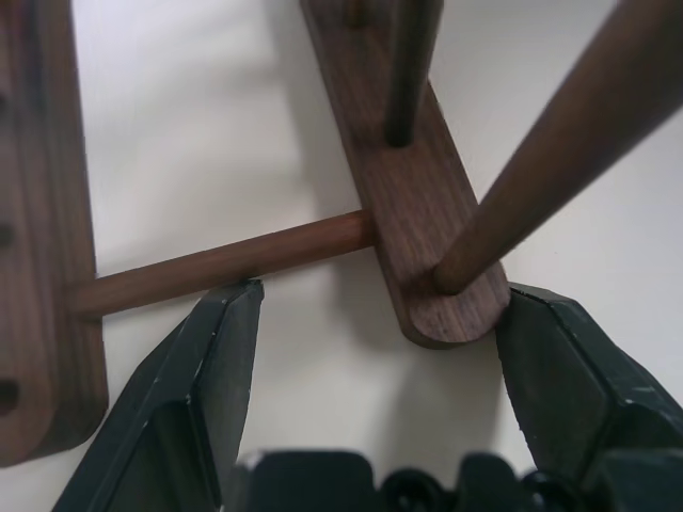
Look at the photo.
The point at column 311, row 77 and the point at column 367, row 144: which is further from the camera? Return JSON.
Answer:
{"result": "point at column 311, row 77"}
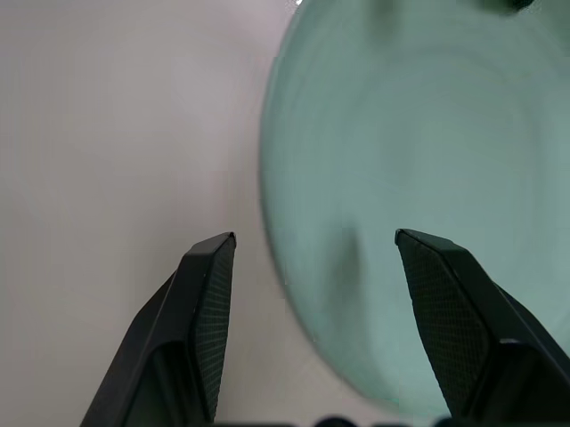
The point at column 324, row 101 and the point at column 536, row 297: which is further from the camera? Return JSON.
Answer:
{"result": "point at column 536, row 297"}
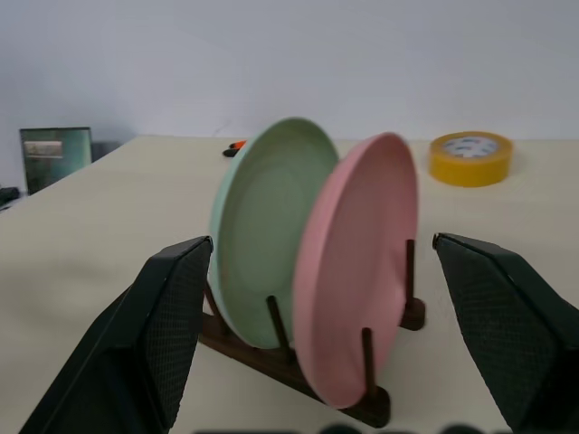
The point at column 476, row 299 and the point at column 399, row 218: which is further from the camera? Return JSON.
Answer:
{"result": "point at column 399, row 218"}
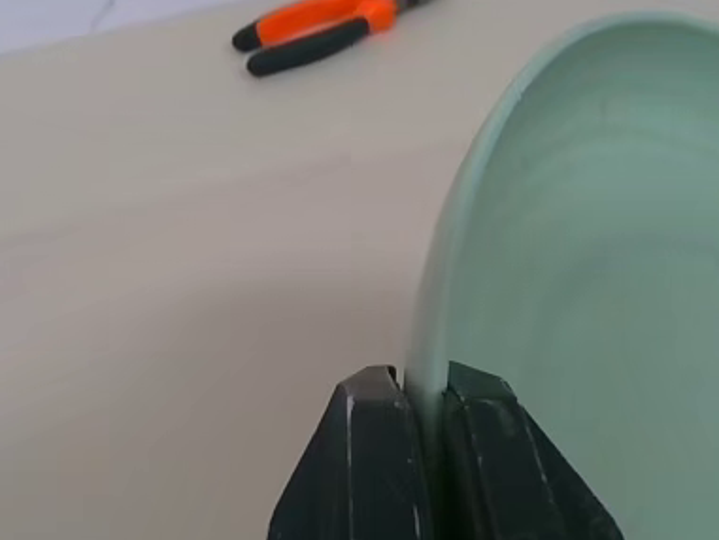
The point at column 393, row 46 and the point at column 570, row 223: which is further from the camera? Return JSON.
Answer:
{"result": "point at column 393, row 46"}
